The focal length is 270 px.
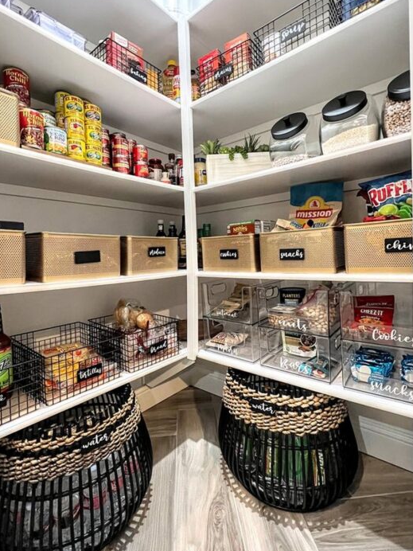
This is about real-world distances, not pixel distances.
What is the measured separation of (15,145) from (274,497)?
1479 millimetres

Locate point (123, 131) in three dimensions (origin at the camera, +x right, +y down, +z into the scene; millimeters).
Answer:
(-439, -766, 1404)

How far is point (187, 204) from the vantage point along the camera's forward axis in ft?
4.09

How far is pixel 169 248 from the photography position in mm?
1268

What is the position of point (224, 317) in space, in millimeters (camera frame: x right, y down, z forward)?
(83, 193, 1321)

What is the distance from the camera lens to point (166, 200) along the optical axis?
1.49m

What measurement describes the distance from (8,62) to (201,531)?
68.1 inches

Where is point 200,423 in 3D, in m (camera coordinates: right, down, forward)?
(-0.03, 0.82, 1.58)

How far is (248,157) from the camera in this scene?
3.70 ft

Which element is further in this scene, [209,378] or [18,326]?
[209,378]

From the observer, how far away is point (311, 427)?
103 cm

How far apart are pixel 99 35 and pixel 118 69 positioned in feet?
1.45

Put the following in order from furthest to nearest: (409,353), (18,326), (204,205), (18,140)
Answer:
(204,205), (18,326), (409,353), (18,140)

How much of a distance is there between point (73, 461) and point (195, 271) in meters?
0.80

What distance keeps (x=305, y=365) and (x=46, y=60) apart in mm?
1404

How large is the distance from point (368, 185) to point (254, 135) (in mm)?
688

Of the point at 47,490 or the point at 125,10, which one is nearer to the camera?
the point at 47,490

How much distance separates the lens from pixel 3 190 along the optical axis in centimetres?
107

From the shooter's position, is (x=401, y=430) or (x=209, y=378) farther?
(x=209, y=378)

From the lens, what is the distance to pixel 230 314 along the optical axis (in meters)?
1.32

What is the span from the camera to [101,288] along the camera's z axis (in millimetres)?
1411

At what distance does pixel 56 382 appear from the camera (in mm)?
929

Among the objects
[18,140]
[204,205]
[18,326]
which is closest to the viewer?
[18,140]
